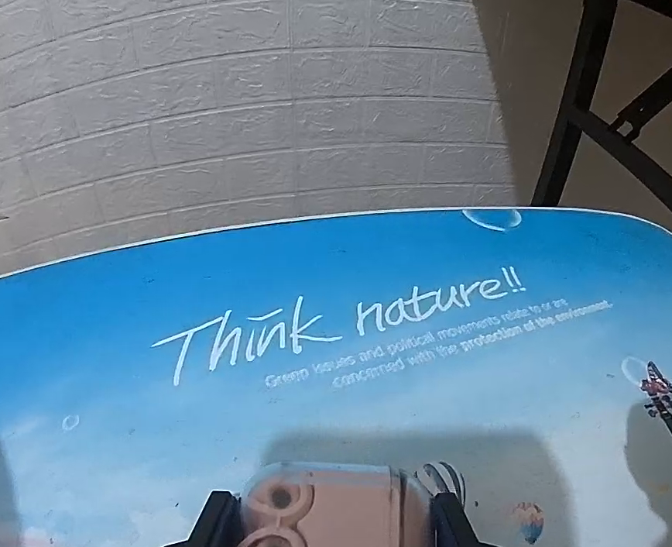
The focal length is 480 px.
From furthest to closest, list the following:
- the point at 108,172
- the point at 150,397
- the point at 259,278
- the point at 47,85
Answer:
the point at 108,172 > the point at 47,85 > the point at 259,278 > the point at 150,397

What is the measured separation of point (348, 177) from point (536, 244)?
1.704 ft

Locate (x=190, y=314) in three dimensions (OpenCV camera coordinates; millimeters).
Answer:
(-57, 15, 181)

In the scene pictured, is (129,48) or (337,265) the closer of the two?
(337,265)

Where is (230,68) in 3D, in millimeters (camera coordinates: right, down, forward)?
(-135, -278, 582)

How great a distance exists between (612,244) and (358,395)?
7.20 inches

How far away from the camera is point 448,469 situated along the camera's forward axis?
0.13m

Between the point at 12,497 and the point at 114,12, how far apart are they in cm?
58.3

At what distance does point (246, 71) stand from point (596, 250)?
1.671 feet

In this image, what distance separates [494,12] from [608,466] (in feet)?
2.11

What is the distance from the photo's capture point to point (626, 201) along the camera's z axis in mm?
673

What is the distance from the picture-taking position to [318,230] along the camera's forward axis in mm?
227

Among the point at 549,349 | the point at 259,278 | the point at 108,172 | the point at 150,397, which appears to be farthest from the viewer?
the point at 108,172

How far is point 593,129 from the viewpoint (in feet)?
1.73

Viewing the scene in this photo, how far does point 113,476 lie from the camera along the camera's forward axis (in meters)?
0.12

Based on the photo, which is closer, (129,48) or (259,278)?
(259,278)

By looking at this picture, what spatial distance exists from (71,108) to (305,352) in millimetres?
588

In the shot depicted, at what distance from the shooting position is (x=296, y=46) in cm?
58.2

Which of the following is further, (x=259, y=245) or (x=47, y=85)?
(x=47, y=85)

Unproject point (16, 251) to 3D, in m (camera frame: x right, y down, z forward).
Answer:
(-0.523, -0.066, 0.662)

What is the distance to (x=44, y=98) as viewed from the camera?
0.53 meters

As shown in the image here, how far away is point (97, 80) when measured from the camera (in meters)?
0.55

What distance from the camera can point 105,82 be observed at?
55.0 cm
